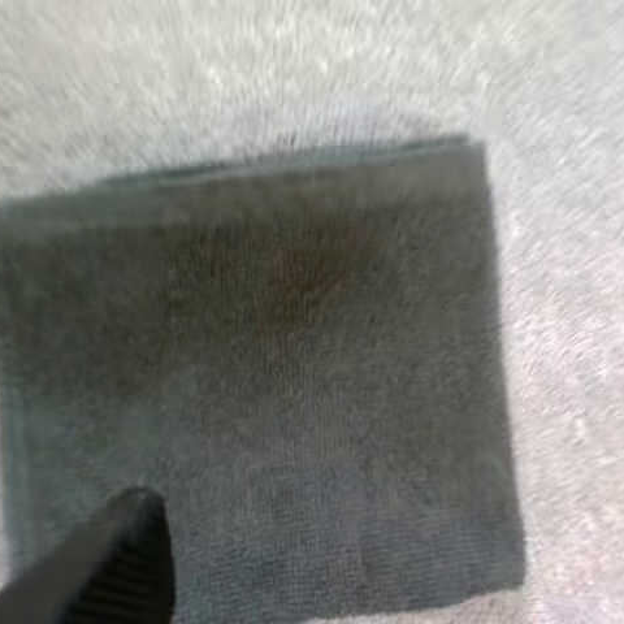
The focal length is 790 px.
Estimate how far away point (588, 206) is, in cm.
25.1
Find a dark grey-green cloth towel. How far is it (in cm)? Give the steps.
Location: (259, 343)
Opposite edges: (0, 416), (499, 369)
Apparent span = sqrt((499 - 0)^2 + (416 - 369)^2) = 501 px
Real span: about 15.6 cm
Depth = focal length * real span / apparent span = 790 * 15.6 / 501 = 24.6 cm
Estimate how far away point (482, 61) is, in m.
0.24
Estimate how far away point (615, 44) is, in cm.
24.2
